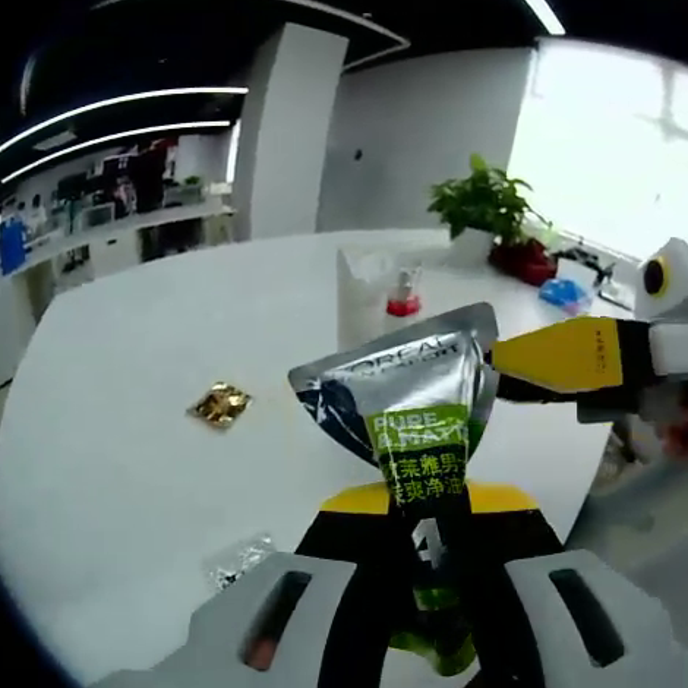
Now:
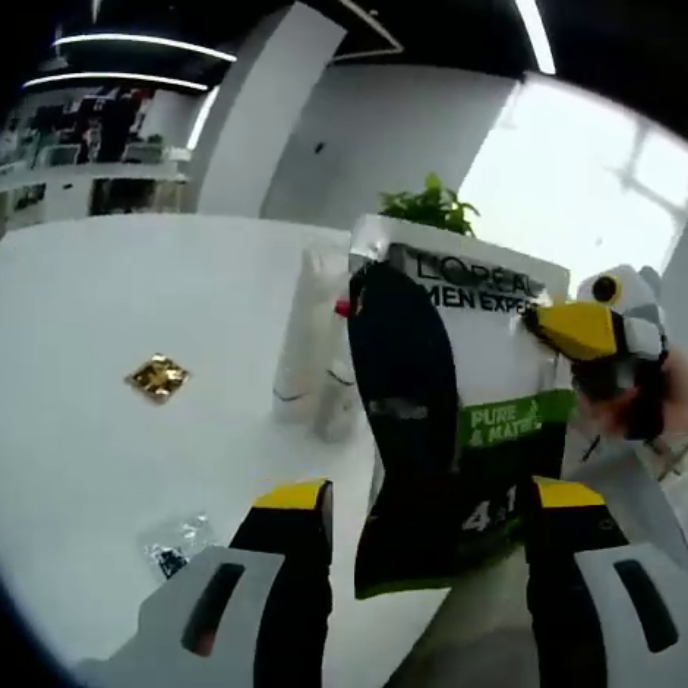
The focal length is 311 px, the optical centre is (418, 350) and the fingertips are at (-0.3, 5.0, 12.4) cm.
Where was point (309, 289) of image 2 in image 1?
[351, 293]
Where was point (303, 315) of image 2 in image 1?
[350, 322]
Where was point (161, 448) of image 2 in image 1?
[226, 475]
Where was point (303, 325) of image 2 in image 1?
[351, 332]
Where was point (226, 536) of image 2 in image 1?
[291, 545]
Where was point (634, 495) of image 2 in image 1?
out of view
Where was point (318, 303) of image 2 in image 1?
[364, 308]
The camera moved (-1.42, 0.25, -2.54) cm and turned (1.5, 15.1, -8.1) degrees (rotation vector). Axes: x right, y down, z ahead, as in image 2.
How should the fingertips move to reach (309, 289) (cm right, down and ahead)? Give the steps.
Match in image 1: (351, 293)
Lens distortion: too large to triangulate
Depth by eye ≈ 23.2 cm
Right of the camera ≈ -8.6 cm
Down from the camera ≈ -4.9 cm
From the fingertips = (right, down, depth) - fingertips = (-8.6, -4.9, 23.2) - (-0.3, 5.0, 12.4) = (-8.3, -9.9, 10.8) cm
Between the fingers? no
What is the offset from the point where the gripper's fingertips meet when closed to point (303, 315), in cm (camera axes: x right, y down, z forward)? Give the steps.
Match in image 1: (350, 322)
Lens distortion: too large to triangulate
Depth by eye ≈ 24.2 cm
Right of the camera ≈ -9.5 cm
Down from the camera ≈ -2.9 cm
From the fingertips = (right, down, depth) - fingertips = (-9.5, -2.9, 24.2) - (-0.3, 5.0, 12.4) = (-9.2, -7.9, 11.8) cm
Between the fingers? no
